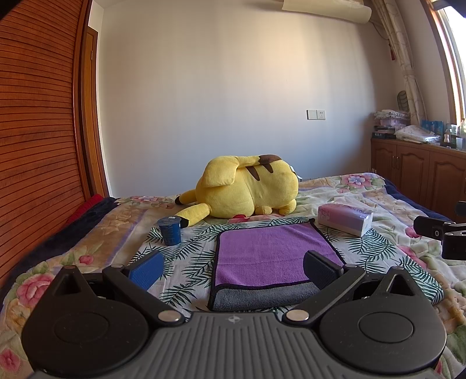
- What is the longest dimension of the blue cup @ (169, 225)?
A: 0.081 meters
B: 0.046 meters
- A
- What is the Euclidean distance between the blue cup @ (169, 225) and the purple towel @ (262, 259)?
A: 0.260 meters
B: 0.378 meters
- A
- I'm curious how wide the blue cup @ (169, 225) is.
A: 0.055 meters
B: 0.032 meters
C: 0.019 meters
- A
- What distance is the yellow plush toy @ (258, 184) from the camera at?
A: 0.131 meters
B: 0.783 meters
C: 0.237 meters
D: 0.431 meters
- B
